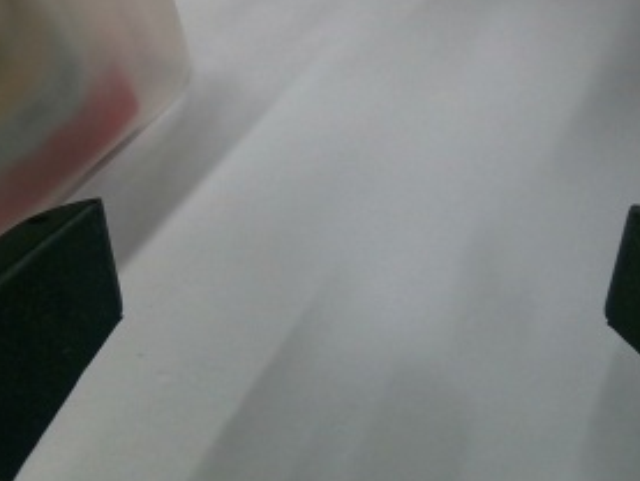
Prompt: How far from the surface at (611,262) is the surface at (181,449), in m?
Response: 0.130

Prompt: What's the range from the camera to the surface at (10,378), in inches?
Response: 2.5

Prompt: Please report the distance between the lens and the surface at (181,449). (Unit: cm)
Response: 13.0

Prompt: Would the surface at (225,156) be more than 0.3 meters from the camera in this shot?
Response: No

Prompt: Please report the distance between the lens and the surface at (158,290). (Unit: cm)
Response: 15.6

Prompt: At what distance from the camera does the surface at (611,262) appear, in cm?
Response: 14.4

